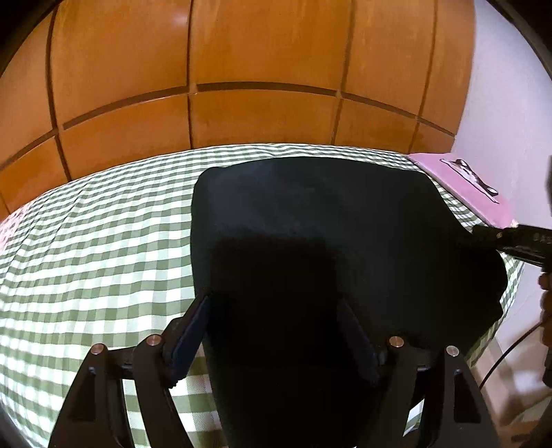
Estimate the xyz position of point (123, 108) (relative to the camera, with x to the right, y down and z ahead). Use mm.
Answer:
(-344, -294, 325)

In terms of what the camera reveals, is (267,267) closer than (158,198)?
Yes

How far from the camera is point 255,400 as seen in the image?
0.09 metres

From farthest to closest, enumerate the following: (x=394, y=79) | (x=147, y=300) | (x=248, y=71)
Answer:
(x=394, y=79) > (x=248, y=71) > (x=147, y=300)

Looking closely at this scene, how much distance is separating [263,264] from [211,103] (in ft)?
1.44

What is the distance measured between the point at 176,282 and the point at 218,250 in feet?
0.26

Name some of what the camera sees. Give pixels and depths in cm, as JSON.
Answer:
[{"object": "green-checked bedsheet", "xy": [97, 241], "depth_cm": 21.0}]

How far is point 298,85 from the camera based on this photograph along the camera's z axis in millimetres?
422

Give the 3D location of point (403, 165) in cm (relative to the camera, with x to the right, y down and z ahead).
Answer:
(37.5, -20.6, 50.1)

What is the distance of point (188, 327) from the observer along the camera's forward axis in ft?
0.26

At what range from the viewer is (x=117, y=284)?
0.17m

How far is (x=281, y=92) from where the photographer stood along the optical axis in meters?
0.43

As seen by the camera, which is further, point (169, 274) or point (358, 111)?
point (358, 111)

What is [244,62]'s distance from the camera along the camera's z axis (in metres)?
0.35

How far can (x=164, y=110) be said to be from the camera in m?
0.37

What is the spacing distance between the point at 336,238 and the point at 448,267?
118mm

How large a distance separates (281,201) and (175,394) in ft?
0.56

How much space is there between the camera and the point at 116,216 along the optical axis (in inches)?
9.70
